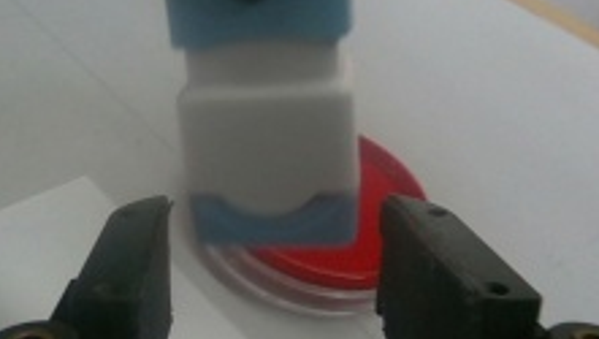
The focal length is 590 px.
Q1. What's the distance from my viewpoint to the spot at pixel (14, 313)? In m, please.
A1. 0.143 meters.

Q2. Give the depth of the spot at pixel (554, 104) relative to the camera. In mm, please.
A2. 321 millimeters.

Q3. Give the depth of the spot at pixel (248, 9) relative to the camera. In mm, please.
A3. 81 millimeters.

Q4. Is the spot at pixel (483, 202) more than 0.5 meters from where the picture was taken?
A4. No.

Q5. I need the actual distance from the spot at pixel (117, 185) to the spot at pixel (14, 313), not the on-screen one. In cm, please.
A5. 5.7 centimeters.

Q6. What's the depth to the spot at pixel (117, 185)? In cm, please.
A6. 18.8 centimeters.

